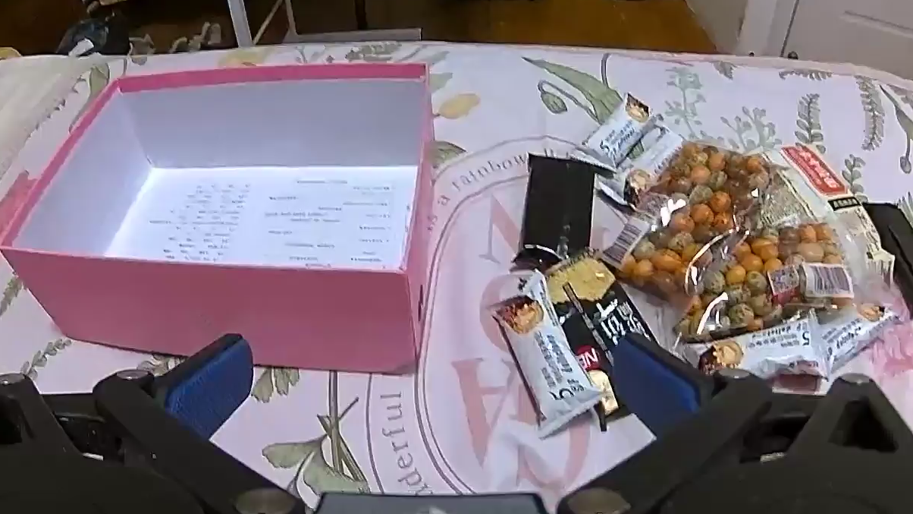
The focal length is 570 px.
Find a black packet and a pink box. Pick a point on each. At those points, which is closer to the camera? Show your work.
Black packet: pixel (556, 222), depth ≈ 42.6 cm
Pink box: pixel (253, 202), depth ≈ 47.2 cm
Depths: 42.6 < 47.2
Answer: black packet
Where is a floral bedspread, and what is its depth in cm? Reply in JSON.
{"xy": [443, 428], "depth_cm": 32.8}
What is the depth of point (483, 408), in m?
0.332
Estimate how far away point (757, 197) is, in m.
0.366
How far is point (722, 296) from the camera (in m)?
0.343
